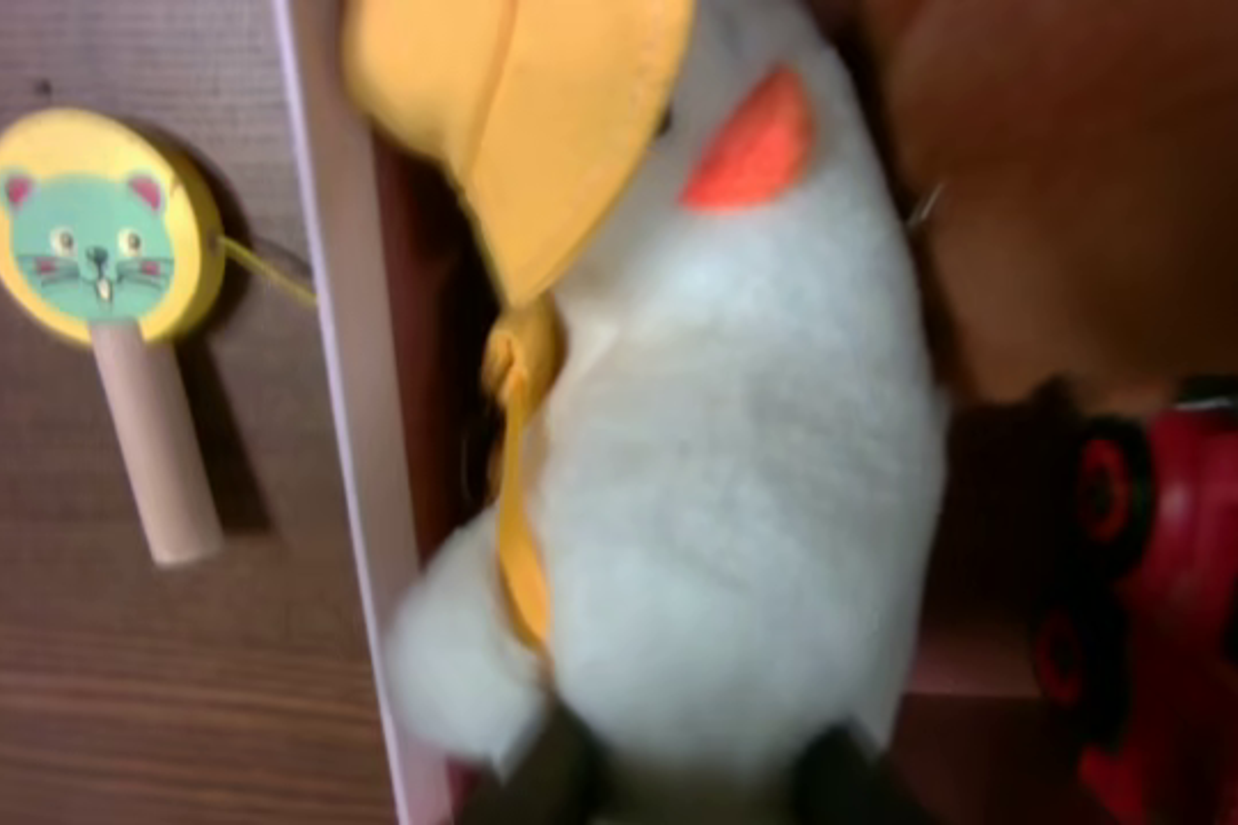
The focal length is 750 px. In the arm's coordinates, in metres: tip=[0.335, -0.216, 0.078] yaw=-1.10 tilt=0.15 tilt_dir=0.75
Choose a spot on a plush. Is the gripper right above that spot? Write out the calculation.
Plush: pixel (739, 615)
Spot straight below the gripper: (697, 678)
Error right in the image ~ 0.005 m
Error up in the image ~ 0.018 m
Image right, in the arm's axes = (cos(yaw), sin(yaw)) = (cos(-1.10), sin(-1.10)) = (0.454, -0.891)
Image up, in the arm's axes = (-sin(yaw), cos(yaw)) = (0.891, 0.454)
Move = error right * image right + error up * image up = 0.005 * (0.454, -0.891) + 0.018 * (0.891, 0.454) = (0.018, 0.004) m
Target = tip + move = (0.335, -0.216) + (0.018, 0.004) = (0.353, -0.212) m
Distance to move = sqrt(0.018**2 + 0.004**2) = 0.018 m
Lined up (within 0.02 m)? 0.018 < 0.02, so yes
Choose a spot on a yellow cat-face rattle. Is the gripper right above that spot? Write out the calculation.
Yellow cat-face rattle: pixel (97, 209)
Spot straight below the gripper: (697, 678)
Error right in the image ~ -0.132 m
Error up in the image ~ 0.054 m
Image right, in the arm's axes = (cos(yaw), sin(yaw)) = (cos(-1.10), sin(-1.10)) = (0.454, -0.891)
Image up, in the arm's axes = (-sin(yaw), cos(yaw)) = (0.891, 0.454)
Move = error right * image right + error up * image up = -0.132 * (0.454, -0.891) + 0.054 * (0.891, 0.454) = (-0.012, 0.142) m
Target = tip + move = (0.335, -0.216) + (-0.012, 0.142) = (0.323, -0.074) m
Distance to move = sqrt((-0.012)**2 + 0.142**2) = 0.143 m
Lined up (within 0.02 m)? 0.143 >= 0.02, so no
